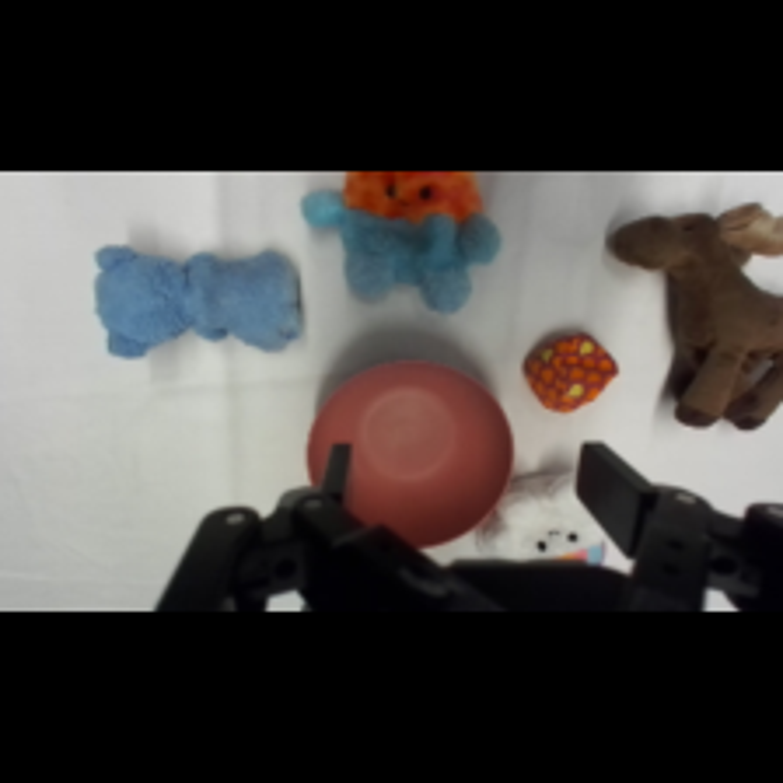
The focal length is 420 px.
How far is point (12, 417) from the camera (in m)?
0.413
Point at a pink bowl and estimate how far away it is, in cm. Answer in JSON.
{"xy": [435, 449], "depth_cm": 41.8}
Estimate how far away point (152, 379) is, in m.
0.403
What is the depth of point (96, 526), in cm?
44.8
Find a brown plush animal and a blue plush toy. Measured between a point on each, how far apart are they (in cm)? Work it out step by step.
Brown plush animal: at (728, 330), depth ≈ 33.2 cm
Blue plush toy: at (145, 302), depth ≈ 32.2 cm
Difference in the image plane ≈ 45.3 cm
Depth difference = 33.2 - 32.2 = 1.0 cm
Distance = sqrt(difference in the image plane^2 + depth difference^2) = sqrt(45.3^2 + 1.0^2) = 45.3 cm
